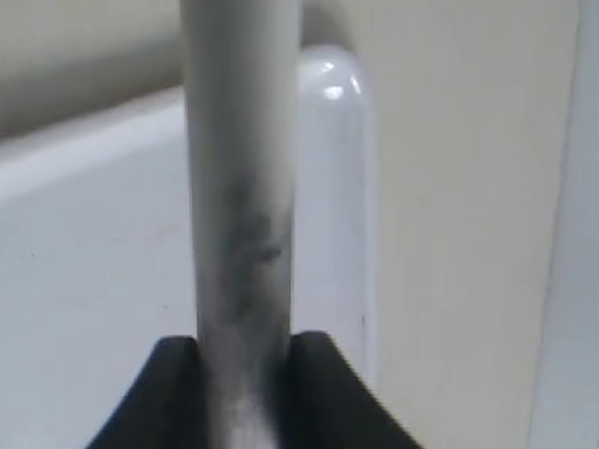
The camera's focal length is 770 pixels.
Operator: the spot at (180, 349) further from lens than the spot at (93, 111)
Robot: no
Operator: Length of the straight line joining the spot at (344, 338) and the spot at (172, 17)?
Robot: 16.8 cm
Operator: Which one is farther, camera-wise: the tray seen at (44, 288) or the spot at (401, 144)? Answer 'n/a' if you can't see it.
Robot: the spot at (401, 144)
